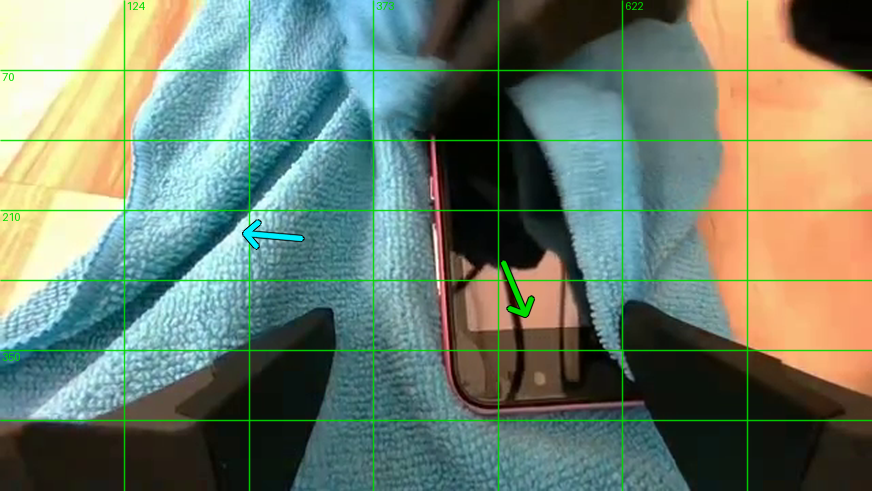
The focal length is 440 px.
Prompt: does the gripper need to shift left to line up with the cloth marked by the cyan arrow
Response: Yes

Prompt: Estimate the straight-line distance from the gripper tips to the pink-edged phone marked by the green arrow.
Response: 0.5 inches

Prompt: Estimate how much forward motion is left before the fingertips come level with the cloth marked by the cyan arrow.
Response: 0.6 inches

